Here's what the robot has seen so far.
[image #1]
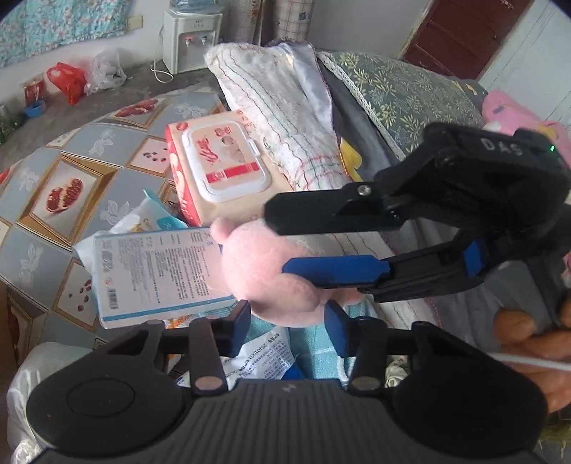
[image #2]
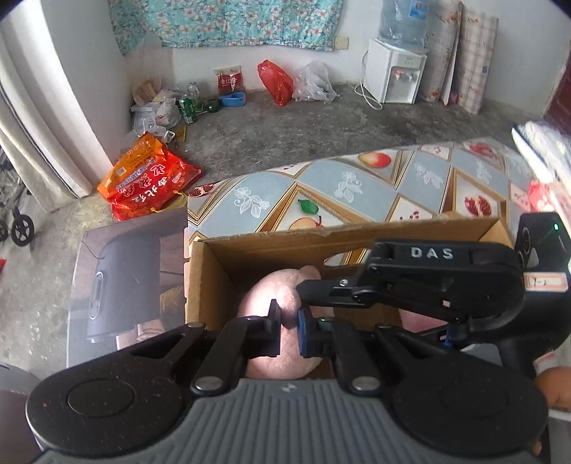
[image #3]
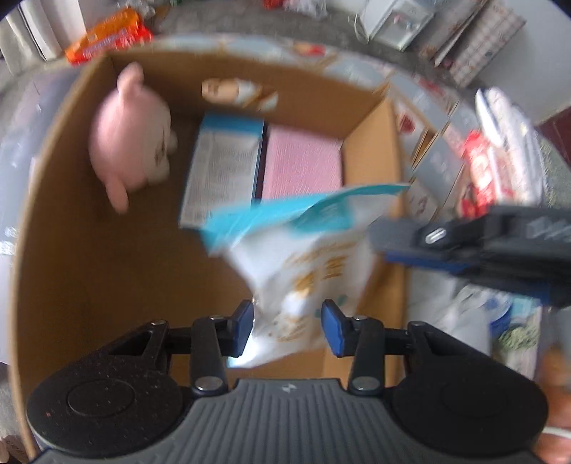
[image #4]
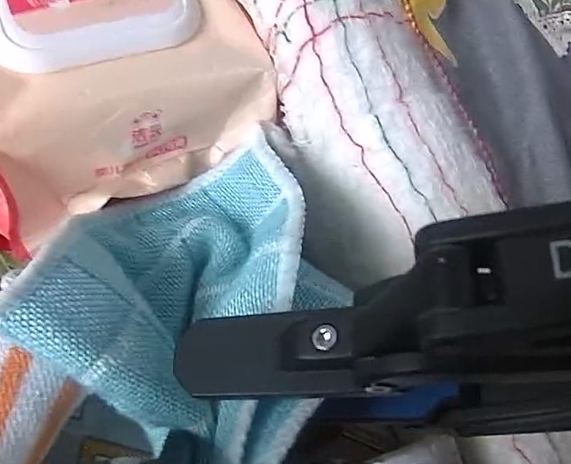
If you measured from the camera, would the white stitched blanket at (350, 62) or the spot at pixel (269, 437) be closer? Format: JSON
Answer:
{"answer": "spot at pixel (269, 437)"}
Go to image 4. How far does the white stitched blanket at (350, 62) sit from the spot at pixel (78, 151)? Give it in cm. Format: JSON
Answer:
{"answer_cm": 9.8}
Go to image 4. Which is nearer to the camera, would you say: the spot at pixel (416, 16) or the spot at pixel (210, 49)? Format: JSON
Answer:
{"answer": "spot at pixel (210, 49)"}
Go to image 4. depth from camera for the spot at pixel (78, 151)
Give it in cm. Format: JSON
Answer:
{"answer_cm": 17.5}
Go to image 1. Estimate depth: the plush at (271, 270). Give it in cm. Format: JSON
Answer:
{"answer_cm": 15.8}
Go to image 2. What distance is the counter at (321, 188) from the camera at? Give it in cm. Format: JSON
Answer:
{"answer_cm": 38.5}
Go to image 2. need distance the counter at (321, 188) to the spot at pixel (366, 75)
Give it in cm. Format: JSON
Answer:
{"answer_cm": 147.9}
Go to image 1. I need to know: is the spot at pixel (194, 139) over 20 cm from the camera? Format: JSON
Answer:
{"answer": true}
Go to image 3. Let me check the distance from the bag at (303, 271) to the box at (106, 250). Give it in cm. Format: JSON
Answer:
{"answer_cm": 20.4}
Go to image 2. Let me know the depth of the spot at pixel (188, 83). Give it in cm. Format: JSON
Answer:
{"answer_cm": 134.5}
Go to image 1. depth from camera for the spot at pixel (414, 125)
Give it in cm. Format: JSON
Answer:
{"answer_cm": 40.0}
